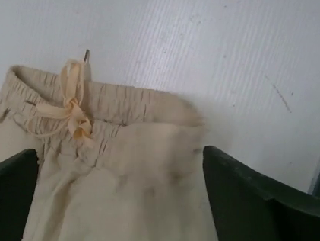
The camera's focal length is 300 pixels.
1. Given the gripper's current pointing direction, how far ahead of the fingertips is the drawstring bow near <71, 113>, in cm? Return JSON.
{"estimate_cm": 11.3}
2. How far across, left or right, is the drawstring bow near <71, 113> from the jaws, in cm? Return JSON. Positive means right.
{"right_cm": -5.4}
